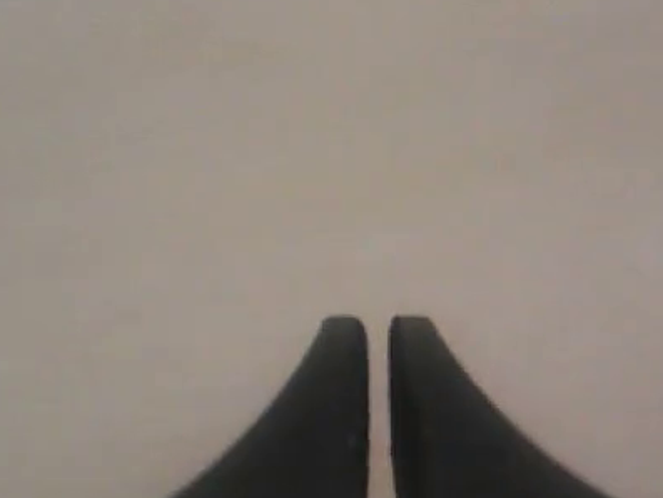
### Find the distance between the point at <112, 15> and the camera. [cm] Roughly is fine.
46 centimetres

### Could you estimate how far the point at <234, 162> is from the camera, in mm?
382 millimetres

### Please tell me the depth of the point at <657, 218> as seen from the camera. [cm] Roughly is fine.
31 centimetres

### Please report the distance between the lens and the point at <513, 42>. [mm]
374 millimetres

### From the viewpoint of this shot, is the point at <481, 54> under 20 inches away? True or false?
true

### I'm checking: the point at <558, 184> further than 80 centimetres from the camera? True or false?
false

